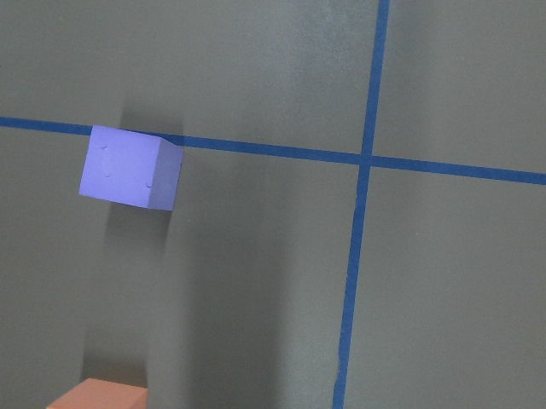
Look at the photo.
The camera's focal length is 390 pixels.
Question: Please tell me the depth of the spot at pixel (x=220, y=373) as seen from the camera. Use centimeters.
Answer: The depth is 37.2 cm.

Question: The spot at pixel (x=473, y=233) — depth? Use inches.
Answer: That's 14.2 in.

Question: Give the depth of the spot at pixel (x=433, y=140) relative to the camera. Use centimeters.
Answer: It's 36.7 cm away.

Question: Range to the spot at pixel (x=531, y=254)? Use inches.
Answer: Its depth is about 14.0 in.

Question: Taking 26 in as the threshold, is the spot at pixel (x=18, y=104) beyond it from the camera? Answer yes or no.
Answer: no

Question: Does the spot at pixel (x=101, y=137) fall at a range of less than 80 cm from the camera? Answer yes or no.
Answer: yes

